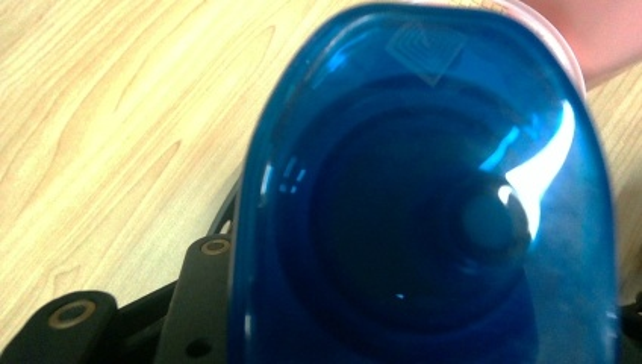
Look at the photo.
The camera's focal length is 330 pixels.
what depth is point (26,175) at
~7.7 inches

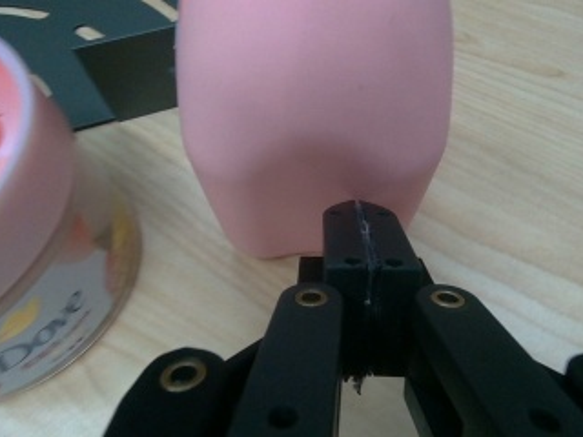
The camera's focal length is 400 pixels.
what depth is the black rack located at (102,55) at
~6.2 inches

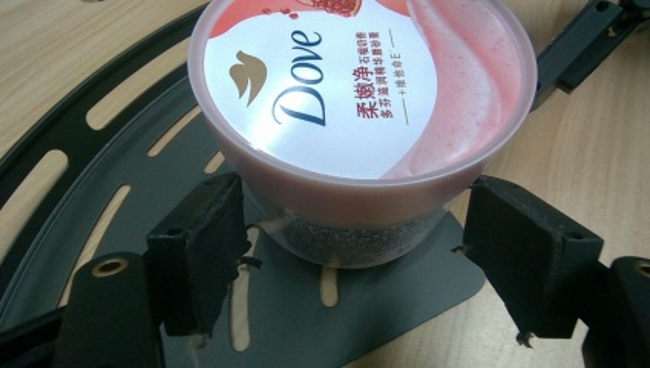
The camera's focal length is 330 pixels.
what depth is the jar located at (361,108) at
~2.9 inches

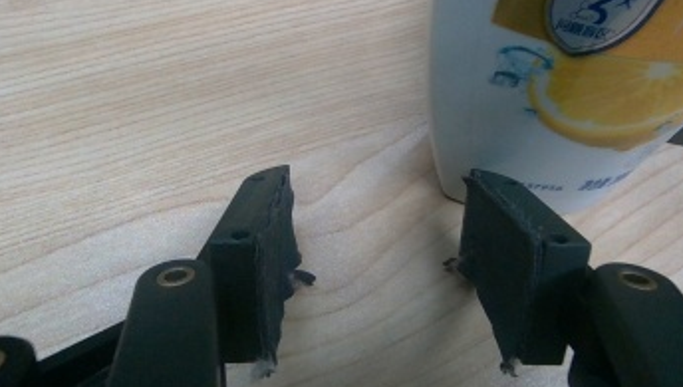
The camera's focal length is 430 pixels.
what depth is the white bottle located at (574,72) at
~2.8 inches

